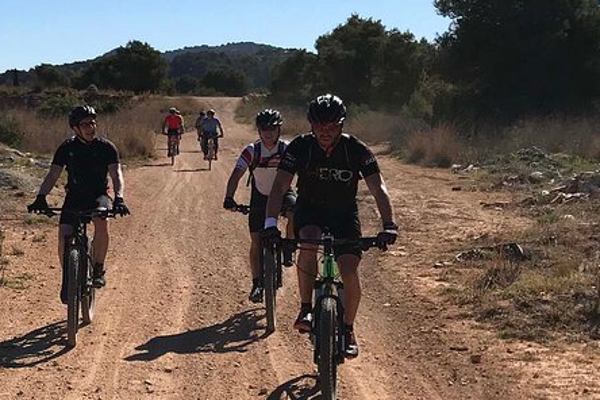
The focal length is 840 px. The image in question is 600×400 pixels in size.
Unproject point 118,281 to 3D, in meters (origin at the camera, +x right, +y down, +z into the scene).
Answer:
(-2.14, 0.96, 9.86)

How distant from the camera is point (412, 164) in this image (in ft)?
80.9

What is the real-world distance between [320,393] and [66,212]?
2990 mm

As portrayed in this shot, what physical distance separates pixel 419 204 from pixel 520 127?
12.7m

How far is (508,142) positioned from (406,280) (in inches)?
604

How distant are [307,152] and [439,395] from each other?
2046 millimetres

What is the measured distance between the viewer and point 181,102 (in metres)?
63.1

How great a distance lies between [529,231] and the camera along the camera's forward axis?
39.4 ft

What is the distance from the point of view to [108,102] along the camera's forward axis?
55.3m

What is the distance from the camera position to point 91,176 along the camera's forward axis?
7789 millimetres

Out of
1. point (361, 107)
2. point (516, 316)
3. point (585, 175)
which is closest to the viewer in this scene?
point (516, 316)

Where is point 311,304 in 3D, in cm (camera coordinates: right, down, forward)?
(8, 77, 621)

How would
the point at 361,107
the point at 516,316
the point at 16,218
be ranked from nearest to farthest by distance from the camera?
the point at 516,316
the point at 16,218
the point at 361,107

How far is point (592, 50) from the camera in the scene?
33784mm

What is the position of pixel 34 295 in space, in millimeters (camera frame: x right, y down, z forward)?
(-2871, 1029, 8996)

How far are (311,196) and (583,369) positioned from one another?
8.37 ft

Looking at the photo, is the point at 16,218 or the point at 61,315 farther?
the point at 16,218

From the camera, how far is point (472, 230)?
13.3m

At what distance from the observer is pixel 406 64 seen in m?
53.3

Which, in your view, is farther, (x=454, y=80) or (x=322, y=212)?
(x=454, y=80)

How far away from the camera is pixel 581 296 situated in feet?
27.4

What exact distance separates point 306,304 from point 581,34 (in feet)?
100

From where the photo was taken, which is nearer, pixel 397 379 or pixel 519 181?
pixel 397 379
